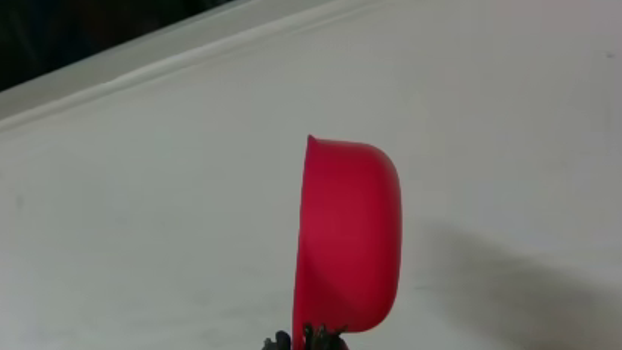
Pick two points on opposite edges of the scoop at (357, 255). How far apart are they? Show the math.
Real span ≈ 2.2 cm
Endpoints: (298, 251), (398, 259)
Span in pixels = √((398 − 298)² + (259 − 251)²) = 100 px
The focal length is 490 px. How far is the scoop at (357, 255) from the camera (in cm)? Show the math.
Depth = focal length × real span / span in pixels = 490 × 2.2 / 100 = 10.8 cm
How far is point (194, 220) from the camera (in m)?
0.403
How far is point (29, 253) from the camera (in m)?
0.468
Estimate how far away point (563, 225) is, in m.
0.329
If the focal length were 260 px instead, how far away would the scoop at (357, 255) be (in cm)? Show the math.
Depth = focal length × real span / span in pixels = 260 × 2.2 / 100 = 5.7 cm
